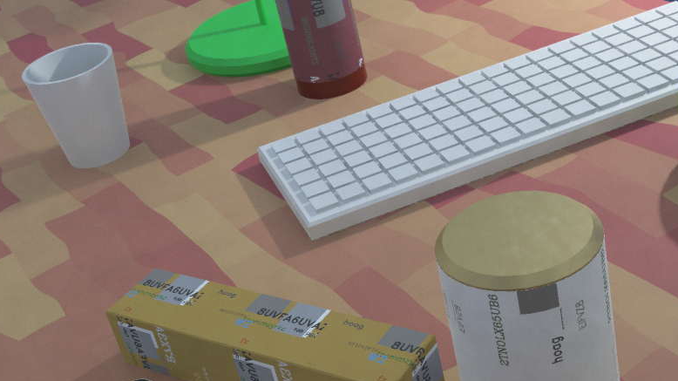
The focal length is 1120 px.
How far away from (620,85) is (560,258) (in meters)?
0.35

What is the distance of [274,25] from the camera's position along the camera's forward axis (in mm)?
1018

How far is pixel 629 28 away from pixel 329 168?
270mm

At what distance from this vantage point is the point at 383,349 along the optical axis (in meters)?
0.55

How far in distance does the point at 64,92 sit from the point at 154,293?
0.26 m

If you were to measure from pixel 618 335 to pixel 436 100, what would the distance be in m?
0.29

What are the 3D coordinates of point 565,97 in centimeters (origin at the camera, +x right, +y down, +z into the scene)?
(15.9, -6.5, 78.5)

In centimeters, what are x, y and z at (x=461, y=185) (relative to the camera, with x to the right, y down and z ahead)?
(8.1, -0.3, 74.2)

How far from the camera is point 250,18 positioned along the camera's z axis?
3.433ft

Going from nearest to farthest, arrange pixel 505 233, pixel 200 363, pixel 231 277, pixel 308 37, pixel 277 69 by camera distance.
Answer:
pixel 505 233
pixel 200 363
pixel 231 277
pixel 308 37
pixel 277 69

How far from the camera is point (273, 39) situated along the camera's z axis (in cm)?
99.0

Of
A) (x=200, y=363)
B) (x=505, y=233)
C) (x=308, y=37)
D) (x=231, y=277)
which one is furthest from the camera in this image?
(x=308, y=37)

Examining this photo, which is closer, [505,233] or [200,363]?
[505,233]

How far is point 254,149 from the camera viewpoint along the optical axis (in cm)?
85.5

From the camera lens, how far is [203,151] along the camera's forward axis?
34.28 inches

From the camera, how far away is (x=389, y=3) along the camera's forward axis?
3.455ft

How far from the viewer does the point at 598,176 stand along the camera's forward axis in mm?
719

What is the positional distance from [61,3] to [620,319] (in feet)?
2.84

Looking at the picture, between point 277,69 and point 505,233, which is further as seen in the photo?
point 277,69

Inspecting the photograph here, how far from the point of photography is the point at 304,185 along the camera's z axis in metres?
0.76

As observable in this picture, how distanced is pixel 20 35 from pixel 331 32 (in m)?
0.47

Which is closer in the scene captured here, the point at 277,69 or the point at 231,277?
the point at 231,277

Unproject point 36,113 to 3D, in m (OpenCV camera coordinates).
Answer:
(-0.273, -0.069, 1.007)
